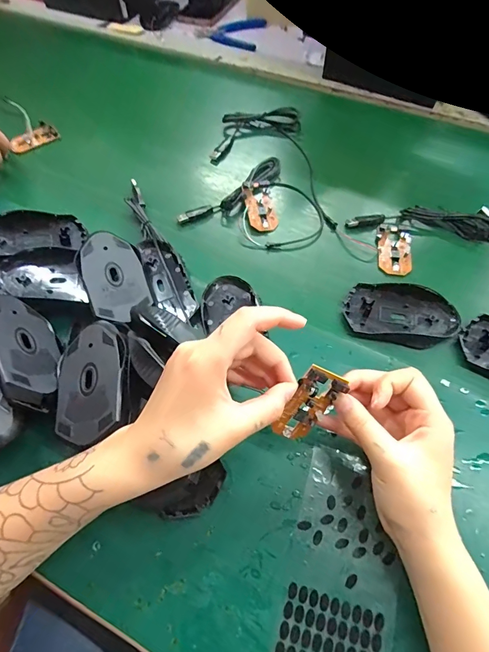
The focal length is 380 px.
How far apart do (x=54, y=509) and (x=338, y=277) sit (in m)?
0.340

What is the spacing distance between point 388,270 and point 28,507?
0.399 m

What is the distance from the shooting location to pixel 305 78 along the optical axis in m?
0.621

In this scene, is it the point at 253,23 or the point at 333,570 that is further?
the point at 253,23

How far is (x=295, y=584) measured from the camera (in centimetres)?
28.8

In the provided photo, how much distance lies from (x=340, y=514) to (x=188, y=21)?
833 mm

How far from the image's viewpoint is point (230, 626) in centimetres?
27.9

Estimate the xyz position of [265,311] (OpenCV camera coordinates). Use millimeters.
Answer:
(14, -10, 248)

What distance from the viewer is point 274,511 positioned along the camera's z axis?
0.312m

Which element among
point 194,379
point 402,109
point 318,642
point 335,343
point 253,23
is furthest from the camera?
point 253,23

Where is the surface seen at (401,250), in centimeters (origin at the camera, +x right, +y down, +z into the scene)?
(18.1, -8.7, 43.6)

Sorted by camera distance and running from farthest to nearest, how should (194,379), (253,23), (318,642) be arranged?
(253,23), (318,642), (194,379)

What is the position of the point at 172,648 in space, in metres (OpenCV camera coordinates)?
(-0.052, 0.235, 0.274)

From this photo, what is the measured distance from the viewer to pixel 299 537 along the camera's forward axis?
11.93 inches

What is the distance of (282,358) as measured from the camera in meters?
0.276

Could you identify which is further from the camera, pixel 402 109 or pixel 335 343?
pixel 402 109

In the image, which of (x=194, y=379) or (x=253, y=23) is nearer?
(x=194, y=379)

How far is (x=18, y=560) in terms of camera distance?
0.256 metres

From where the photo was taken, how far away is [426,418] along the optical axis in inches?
10.59

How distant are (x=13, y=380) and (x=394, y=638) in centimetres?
34.7

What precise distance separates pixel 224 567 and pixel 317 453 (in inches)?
4.58

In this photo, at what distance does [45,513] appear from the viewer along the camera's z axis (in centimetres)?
24.7

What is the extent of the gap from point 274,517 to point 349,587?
72 mm
